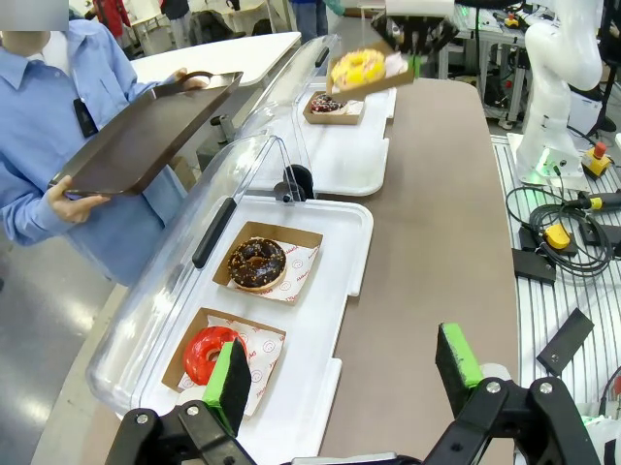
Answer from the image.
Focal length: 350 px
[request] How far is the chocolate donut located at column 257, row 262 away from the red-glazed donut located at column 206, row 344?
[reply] About 0.155m
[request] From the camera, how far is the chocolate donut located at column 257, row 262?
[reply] About 0.544m
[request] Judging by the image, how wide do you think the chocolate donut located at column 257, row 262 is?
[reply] About 0.089m
